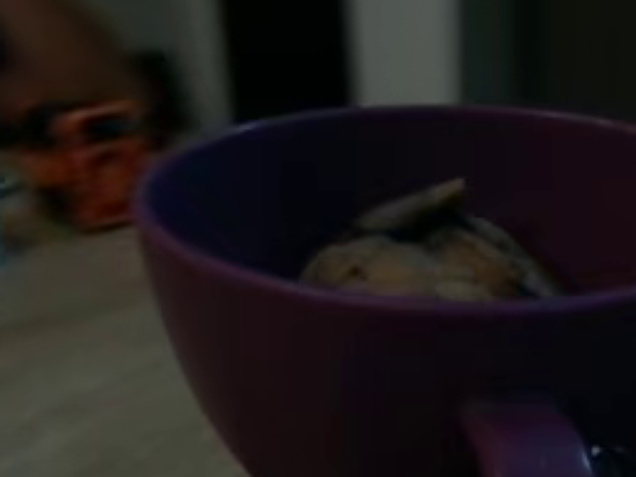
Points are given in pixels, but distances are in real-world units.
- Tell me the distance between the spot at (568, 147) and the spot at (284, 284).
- About 10.4 cm.
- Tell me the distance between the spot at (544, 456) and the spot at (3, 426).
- About 50.3 cm.
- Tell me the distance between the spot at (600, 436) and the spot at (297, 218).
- About 9.5 cm.
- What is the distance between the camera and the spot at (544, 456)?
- About 9.3 cm.
